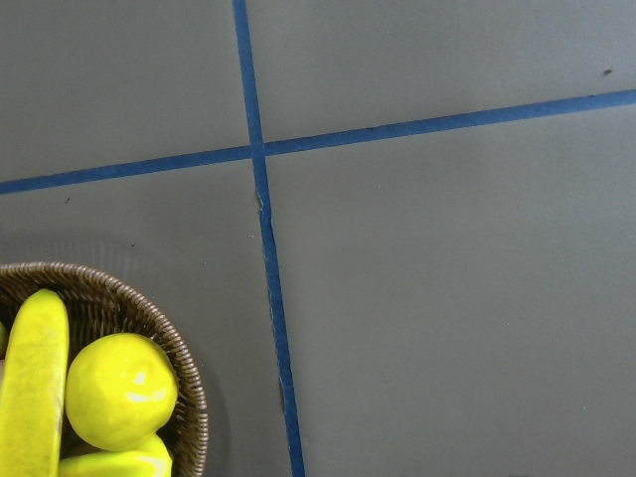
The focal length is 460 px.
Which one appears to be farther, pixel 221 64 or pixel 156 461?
pixel 221 64

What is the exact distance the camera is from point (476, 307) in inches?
13.51

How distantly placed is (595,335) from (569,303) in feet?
0.099

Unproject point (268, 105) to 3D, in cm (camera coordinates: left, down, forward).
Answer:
(3.8, -10.0, 35.0)

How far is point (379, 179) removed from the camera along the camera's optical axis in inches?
13.57

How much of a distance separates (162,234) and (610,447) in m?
0.376

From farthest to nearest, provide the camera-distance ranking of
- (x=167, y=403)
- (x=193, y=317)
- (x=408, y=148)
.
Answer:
(x=193, y=317) → (x=408, y=148) → (x=167, y=403)

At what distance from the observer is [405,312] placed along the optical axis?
1.143 feet

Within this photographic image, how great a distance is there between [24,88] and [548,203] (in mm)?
415

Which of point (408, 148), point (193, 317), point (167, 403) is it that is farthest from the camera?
point (193, 317)

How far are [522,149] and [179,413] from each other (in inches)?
12.58

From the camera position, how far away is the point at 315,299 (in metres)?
0.354

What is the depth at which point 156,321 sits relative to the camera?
318 mm

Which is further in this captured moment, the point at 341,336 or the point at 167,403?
the point at 341,336

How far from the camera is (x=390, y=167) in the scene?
34.3cm

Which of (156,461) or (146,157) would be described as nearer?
(156,461)

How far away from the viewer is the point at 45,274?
0.331 m

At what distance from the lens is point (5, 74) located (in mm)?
368

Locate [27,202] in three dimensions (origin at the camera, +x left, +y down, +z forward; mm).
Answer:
(237, -28, 372)

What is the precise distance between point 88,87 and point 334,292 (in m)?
0.251

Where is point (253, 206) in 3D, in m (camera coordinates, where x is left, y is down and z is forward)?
(0.050, -0.024, 0.355)

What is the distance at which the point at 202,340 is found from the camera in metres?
0.363

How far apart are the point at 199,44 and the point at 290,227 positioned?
157 mm
